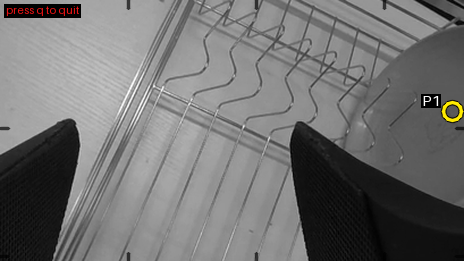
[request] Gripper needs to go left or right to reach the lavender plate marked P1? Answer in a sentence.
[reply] To reach the lavender plate marked P1, the hand has to go right.
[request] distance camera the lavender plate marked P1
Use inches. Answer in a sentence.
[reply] Judging by eye, the lavender plate marked P1 is 16.0 inches from the camera.
